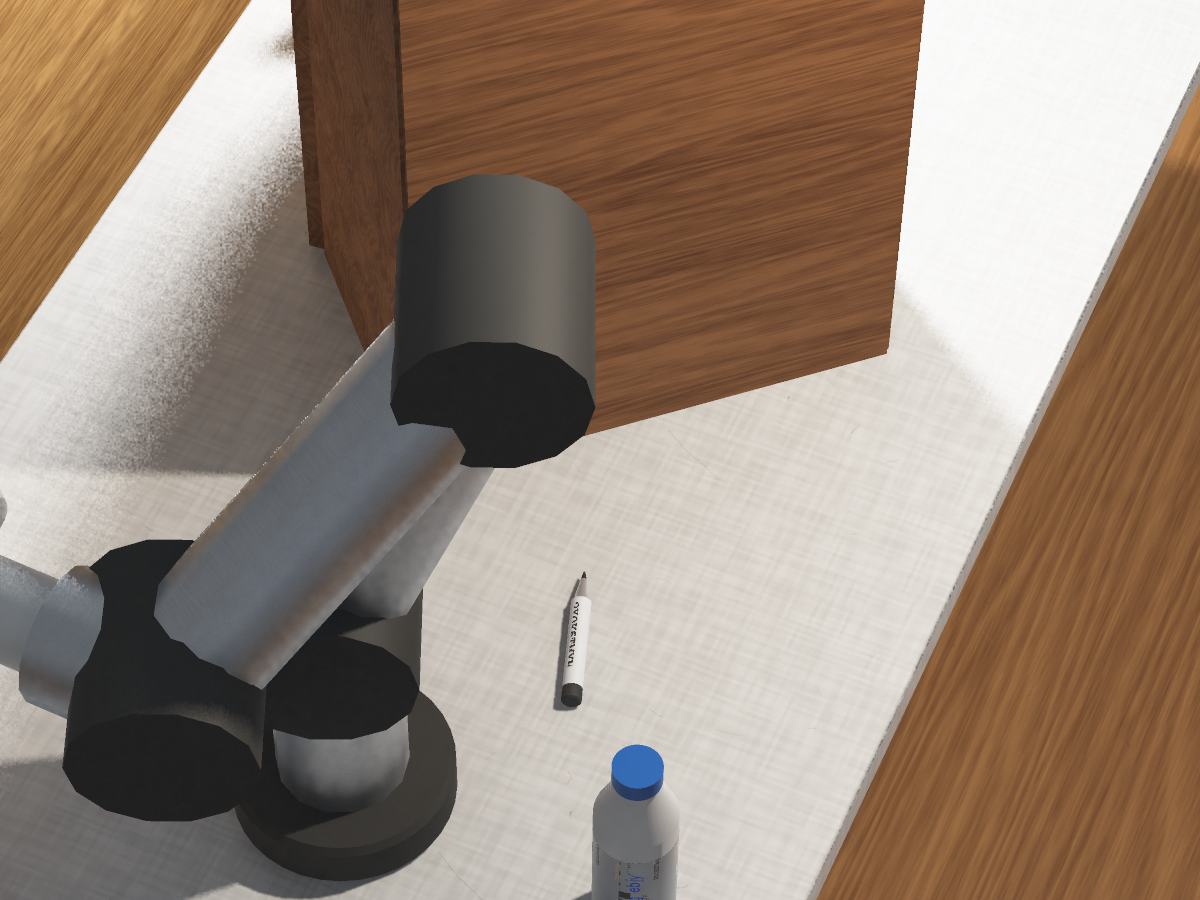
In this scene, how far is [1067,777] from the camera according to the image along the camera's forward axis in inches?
122.14

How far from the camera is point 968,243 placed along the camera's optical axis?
2649mm

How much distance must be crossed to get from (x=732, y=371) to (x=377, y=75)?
385 millimetres

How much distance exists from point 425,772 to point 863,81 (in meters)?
0.501

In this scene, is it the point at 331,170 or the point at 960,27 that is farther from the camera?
the point at 960,27

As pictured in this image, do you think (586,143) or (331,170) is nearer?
(586,143)

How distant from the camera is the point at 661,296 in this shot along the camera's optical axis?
8.060 ft

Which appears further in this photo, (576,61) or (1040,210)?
(1040,210)

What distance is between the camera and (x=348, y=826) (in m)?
2.311

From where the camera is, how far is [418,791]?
91.61 inches

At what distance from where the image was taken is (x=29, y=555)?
97.55 inches

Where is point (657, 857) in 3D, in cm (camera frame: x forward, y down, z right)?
(222.8, 23.6, 3.3)

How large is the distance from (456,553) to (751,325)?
0.244 metres

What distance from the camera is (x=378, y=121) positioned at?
2313 millimetres

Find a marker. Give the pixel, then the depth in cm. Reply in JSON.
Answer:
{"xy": [576, 646], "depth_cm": 242.1}

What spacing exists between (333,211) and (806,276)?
1.053 feet

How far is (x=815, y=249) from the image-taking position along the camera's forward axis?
2474 mm

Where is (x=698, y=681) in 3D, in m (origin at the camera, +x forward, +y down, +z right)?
(2.421, 0.146, 0.062)
